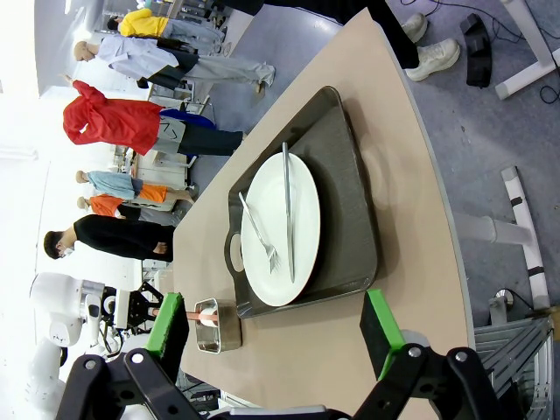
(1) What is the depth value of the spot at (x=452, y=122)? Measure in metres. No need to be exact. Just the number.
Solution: 1.1
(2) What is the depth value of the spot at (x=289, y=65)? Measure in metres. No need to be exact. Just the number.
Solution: 2.2
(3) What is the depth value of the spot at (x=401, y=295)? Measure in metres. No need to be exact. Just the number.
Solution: 0.3
